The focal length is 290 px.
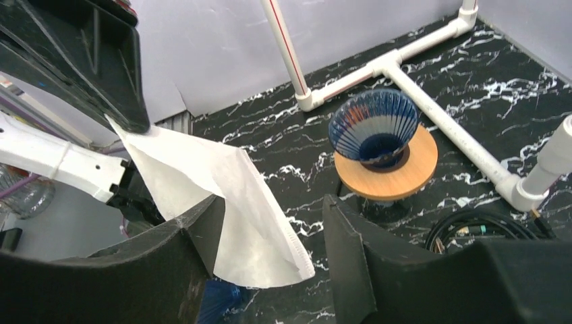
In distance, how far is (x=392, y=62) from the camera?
0.602 metres

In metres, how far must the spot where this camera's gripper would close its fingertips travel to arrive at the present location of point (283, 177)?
0.410

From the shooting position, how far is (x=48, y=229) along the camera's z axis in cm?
69.3

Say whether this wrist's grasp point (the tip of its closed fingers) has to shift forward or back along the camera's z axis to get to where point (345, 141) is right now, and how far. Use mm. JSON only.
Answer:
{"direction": "forward", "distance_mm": 193}

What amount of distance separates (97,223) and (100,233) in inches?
1.44

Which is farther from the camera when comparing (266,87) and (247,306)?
(266,87)

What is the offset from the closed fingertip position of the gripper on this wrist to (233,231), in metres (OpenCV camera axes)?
(-0.021, 0.018, 0.007)

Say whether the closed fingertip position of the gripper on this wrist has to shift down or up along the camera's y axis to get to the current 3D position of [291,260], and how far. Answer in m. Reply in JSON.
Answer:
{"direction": "down", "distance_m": 0.038}

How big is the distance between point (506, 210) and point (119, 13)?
499 mm

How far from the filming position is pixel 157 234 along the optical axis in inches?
3.54

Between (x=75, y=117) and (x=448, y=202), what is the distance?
0.835m

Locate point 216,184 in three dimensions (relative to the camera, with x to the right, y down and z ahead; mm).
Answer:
(-37, 10, 155)

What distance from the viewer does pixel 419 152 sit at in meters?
0.341

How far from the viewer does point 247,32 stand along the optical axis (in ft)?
2.106

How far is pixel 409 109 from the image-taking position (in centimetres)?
30.7

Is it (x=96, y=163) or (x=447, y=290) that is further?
(x=96, y=163)

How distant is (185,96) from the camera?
0.735 m

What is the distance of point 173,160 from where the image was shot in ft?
0.488

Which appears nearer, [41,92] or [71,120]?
[41,92]

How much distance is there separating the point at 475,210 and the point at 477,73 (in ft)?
0.976

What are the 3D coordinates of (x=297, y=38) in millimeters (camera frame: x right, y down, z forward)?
(26, -292, 676)

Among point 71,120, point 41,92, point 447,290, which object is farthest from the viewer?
point 71,120

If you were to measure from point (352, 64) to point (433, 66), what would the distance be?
6.77 inches

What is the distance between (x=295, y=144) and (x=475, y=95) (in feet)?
1.125

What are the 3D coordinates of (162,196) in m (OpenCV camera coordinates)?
(-0.064, 0.016, 0.151)

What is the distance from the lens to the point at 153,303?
6.9 centimetres

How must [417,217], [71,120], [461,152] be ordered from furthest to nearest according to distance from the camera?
1. [71,120]
2. [461,152]
3. [417,217]
